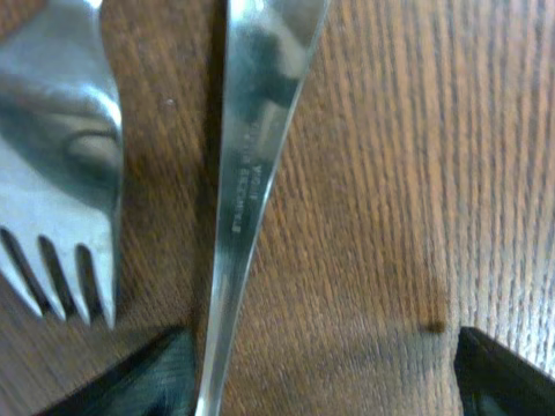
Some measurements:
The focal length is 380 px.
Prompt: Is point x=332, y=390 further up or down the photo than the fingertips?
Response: down

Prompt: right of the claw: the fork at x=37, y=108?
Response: no

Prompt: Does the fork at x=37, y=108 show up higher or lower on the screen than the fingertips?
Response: higher

